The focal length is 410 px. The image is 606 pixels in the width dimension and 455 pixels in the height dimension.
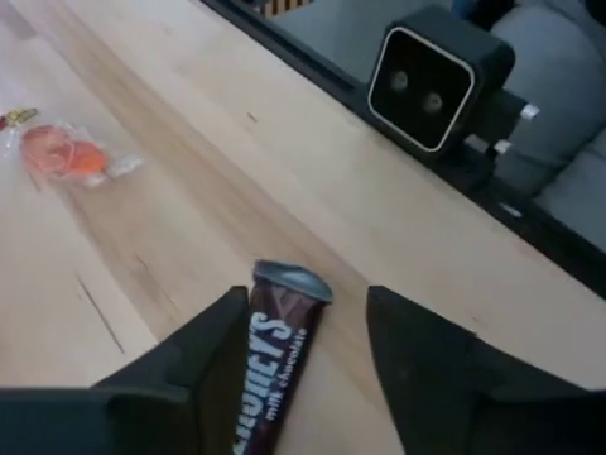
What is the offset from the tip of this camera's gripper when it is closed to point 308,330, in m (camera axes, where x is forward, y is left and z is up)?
(0.035, 0.000, -0.016)

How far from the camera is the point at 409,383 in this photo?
81mm

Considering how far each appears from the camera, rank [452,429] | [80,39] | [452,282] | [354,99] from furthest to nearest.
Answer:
[80,39] → [354,99] → [452,282] → [452,429]

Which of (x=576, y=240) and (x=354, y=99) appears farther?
(x=354, y=99)

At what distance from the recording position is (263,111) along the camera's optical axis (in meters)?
0.21

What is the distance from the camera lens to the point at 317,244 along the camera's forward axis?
0.17 meters

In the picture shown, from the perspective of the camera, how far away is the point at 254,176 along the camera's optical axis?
188mm

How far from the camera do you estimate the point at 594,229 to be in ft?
1.55

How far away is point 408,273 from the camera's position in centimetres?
16.6

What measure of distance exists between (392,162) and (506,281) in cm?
7.1

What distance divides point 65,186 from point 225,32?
13.8cm

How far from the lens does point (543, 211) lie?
0.19m

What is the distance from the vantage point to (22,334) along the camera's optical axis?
0.14 m

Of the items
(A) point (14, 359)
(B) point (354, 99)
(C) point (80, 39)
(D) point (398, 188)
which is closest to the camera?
(A) point (14, 359)

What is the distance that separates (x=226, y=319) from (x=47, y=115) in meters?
0.18

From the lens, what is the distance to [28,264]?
15.6 centimetres

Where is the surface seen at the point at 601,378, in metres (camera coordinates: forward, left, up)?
(0.148, -0.103, -0.052)

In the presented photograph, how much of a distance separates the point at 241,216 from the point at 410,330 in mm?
109

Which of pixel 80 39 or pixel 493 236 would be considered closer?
pixel 493 236

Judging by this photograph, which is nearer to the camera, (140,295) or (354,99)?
(140,295)

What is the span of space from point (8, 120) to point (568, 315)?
0.25 metres

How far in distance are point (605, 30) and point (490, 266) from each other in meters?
0.57

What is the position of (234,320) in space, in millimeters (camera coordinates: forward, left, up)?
(81, 14, -19)

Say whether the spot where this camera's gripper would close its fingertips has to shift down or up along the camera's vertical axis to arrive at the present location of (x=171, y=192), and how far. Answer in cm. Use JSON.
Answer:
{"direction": "up", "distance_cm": 3.6}

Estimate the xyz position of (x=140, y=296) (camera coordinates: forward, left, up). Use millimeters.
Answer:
(152, 62, -26)

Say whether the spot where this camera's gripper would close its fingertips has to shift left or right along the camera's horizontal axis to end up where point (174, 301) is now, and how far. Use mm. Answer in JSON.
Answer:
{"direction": "left", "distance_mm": 51}

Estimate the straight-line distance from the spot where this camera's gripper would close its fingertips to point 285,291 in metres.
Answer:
0.04
